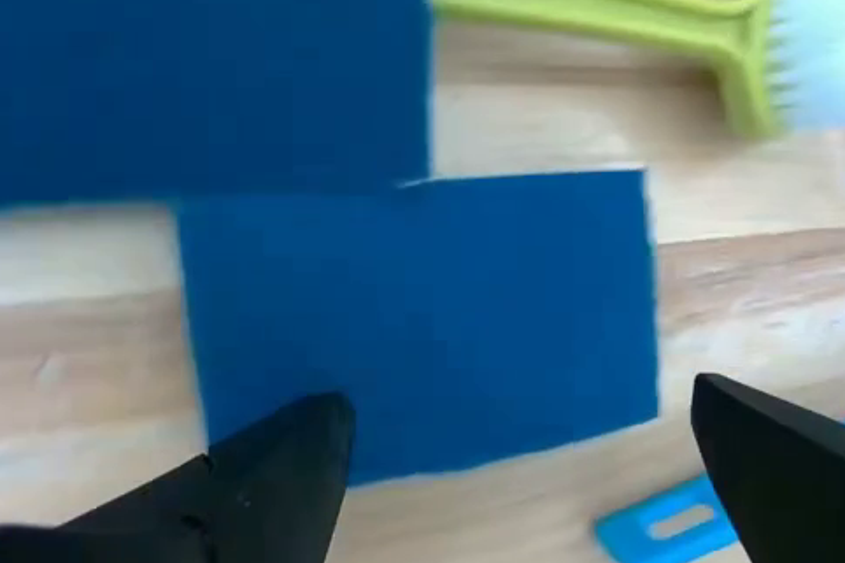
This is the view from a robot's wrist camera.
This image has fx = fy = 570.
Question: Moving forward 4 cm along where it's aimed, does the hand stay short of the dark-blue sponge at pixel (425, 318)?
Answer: no

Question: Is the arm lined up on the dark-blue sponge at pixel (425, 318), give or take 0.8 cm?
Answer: no

